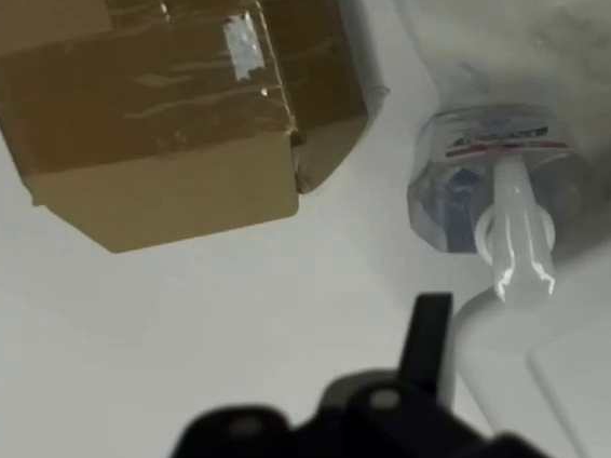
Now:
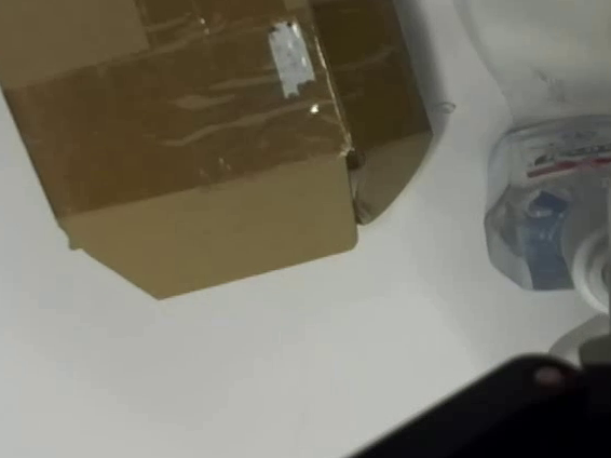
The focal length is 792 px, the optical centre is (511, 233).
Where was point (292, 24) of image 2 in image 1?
[245, 17]
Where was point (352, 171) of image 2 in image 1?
[295, 147]
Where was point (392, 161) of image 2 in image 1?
[331, 140]
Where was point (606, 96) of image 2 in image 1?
[523, 88]
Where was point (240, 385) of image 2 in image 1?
[184, 331]
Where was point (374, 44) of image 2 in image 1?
[318, 37]
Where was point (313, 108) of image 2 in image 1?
[262, 91]
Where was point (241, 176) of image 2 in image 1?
[195, 148]
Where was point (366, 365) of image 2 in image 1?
[301, 317]
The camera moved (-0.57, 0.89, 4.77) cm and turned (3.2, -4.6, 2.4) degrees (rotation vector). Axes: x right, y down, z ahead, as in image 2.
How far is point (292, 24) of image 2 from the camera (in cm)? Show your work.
In image 1: (245, 17)
Lens distortion: small
With the camera's turn undone = (245, 17) rotated by (-3.2, 4.6, -2.4) degrees = (309, 78)
Shift in y = 78 - 24 = 54 px
Pixels from centre = 78 - 233 = -155 px
Depth = (focal length * move down - pixels from centre * move ahead) / shift = (792 * 0.89 - (-155) * 4.77) / 54 = (704.88 - (-739.35)) / 54 = 1444.23 / 54 = 26.7 cm
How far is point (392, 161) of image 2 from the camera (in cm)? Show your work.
In image 1: (331, 140)
Lens distortion: small
With the camera's turn undone = (331, 140) rotated by (-3.2, 4.6, -2.4) degrees = (395, 192)
Shift in y = 192 - 161 = 31 px
Pixels from centre = 192 - 233 = -41 px
Depth = (focal length * move down - pixels from centre * move ahead) / shift = (792 * 0.89 - (-41) * 4.77) / 31 = (704.88 - (-195.57)) / 31 = 900.45 / 31 = 29.0 cm
